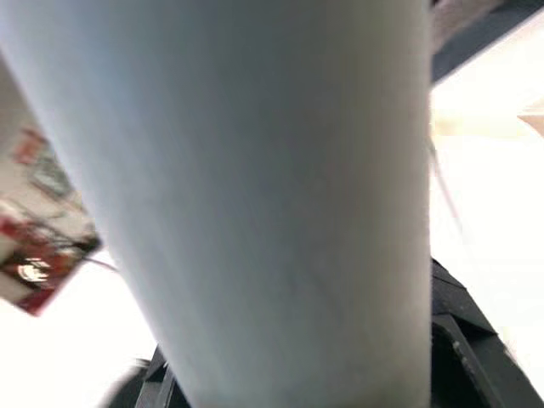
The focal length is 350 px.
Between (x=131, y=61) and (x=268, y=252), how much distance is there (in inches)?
1.16

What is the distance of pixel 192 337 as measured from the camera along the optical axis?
5.6 cm

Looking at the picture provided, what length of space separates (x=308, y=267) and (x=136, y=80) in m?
0.033

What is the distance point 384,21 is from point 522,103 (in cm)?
34.2

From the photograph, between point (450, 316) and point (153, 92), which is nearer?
point (153, 92)

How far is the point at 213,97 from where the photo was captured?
41mm

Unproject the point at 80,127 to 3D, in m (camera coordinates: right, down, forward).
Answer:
(-0.025, -0.009, 0.045)

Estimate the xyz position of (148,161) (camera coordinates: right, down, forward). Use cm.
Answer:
(-1.6, -0.5, 4.4)

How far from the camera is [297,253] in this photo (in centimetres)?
4.9

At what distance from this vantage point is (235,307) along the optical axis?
0.052m

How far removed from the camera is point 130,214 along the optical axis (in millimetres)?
49

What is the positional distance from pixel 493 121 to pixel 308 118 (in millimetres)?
345

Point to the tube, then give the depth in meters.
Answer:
(256,195), 0.045 meters

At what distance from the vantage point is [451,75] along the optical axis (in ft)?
1.380

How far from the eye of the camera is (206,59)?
39mm

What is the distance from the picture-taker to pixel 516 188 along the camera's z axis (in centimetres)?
24.8

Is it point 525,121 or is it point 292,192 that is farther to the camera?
point 525,121
